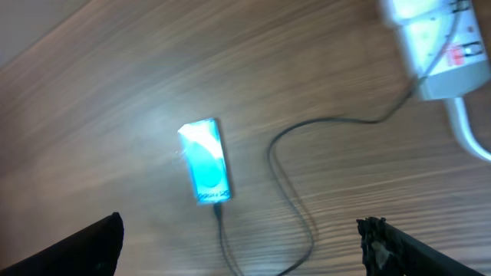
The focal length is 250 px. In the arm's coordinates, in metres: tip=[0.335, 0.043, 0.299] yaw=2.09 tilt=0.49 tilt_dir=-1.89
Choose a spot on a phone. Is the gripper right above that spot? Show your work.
Phone: at (198, 133)
Spot straight below the gripper: (311, 147)
Gap right in the image ≈ -0.199 m
Gap up in the image ≈ 0.017 m
Image right, in the arm's axes = (cos(yaw), sin(yaw)) = (cos(2.09), sin(2.09)) = (-0.496, 0.868)
Image up, in the arm's axes = (-sin(yaw), cos(yaw)) = (-0.868, -0.496)
Move = gap right × image right + gap up × image up = -0.199 × (-0.496, 0.868) + 0.017 × (-0.868, -0.496) = (0.084, -0.181) m
Goal = tip + move = (0.335, 0.043) + (0.084, -0.181) = (0.419, -0.138) m
Distance to move = √(0.084² + (-0.181)²) = 0.200 m
Lined up (within 0.02 m)? 0.200 ≥ 0.02, so no
